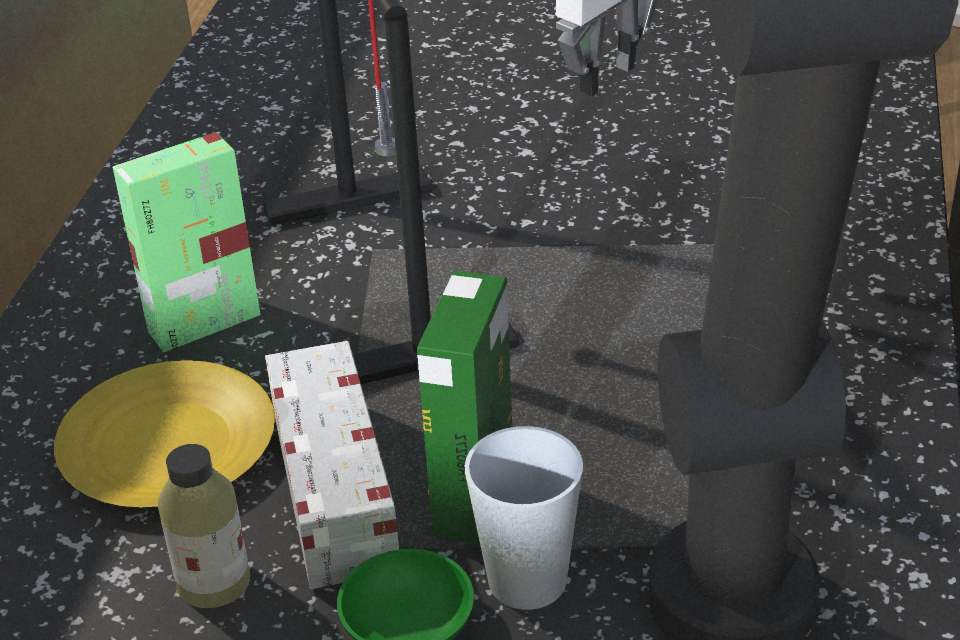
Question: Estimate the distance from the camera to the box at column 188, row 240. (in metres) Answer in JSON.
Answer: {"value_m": 1.32}

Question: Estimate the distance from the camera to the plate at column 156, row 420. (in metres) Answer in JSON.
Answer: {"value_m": 1.29}

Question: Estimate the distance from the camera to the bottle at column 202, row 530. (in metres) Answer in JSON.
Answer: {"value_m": 1.09}

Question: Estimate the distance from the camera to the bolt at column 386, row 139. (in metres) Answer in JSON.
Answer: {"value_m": 1.30}

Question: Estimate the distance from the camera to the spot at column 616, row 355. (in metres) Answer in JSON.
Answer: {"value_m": 1.34}

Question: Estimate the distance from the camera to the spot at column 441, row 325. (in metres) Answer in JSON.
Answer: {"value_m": 1.09}

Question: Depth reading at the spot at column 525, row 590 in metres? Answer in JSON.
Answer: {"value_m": 1.11}

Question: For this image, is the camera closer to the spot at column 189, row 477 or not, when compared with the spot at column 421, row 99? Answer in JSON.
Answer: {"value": true}

